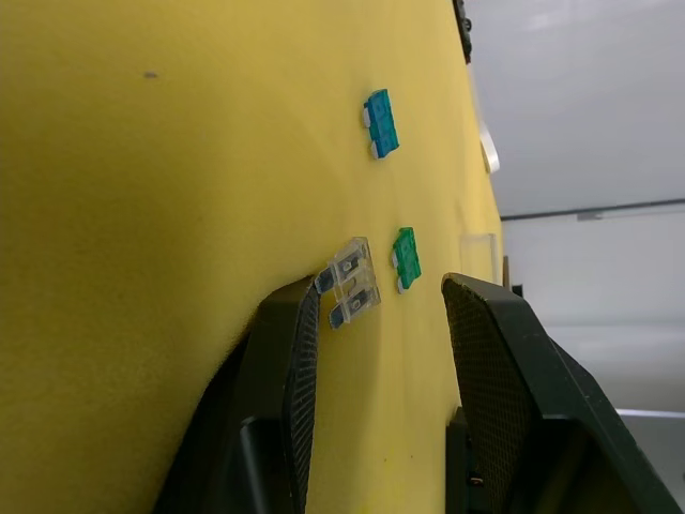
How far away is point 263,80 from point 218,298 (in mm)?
43

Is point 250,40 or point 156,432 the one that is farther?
point 250,40

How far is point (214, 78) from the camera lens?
0.068 meters

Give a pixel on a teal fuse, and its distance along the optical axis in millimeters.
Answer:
(379,122), 132 millimeters

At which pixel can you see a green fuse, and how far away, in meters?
(405, 258), 0.144 meters

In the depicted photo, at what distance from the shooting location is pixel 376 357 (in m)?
0.117

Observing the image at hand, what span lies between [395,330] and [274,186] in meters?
0.074

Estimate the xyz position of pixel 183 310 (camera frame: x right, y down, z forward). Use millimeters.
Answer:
(-22, 8, 60)

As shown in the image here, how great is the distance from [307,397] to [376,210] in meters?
0.074

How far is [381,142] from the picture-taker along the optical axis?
13.4 cm

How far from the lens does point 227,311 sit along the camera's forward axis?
67 millimetres

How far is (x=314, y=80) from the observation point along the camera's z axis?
10.0 cm

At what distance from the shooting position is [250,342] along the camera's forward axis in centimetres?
6.6

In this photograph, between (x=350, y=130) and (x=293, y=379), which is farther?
(x=350, y=130)

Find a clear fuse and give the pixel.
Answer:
(351, 282)

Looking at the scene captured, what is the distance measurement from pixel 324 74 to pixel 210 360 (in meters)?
0.076

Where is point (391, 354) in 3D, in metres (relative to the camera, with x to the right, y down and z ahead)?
(0.016, 0.030, 0.129)

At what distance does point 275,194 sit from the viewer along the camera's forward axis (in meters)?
0.082

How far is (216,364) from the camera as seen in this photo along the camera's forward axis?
65 mm

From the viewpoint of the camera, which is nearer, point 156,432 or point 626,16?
point 156,432
